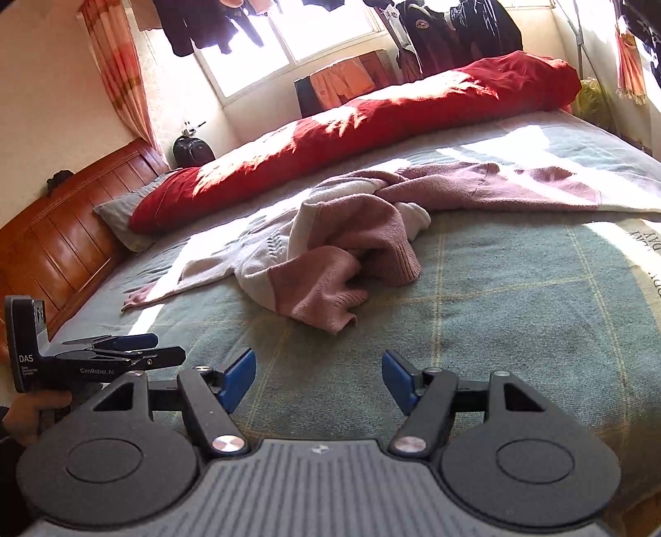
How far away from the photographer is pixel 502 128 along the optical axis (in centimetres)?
59.5

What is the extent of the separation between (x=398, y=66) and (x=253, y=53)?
53.26 inches

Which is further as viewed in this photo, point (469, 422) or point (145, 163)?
point (145, 163)

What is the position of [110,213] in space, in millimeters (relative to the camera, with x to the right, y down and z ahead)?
(-1047, -354, 1256)

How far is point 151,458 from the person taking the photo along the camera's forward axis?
46 millimetres

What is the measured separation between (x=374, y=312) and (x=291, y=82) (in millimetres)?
2655

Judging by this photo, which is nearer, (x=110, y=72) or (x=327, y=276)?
(x=327, y=276)

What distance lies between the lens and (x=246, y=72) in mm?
2289

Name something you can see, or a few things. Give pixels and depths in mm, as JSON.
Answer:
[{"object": "sweater", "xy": [331, 256], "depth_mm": 309}, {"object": "wooden headboard", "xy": [62, 248], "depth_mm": 1064}]

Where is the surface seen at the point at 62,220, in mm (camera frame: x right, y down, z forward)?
(-1244, -309, 1074)

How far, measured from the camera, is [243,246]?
57.8cm

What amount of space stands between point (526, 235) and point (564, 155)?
28.2 cm

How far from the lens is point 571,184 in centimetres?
30.5

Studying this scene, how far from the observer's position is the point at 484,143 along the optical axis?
0.550 meters

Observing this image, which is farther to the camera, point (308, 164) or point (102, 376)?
point (308, 164)

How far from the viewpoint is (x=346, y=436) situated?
0.215 m

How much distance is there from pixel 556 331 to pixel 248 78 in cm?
299.6

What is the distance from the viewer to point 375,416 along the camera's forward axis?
21.8 centimetres
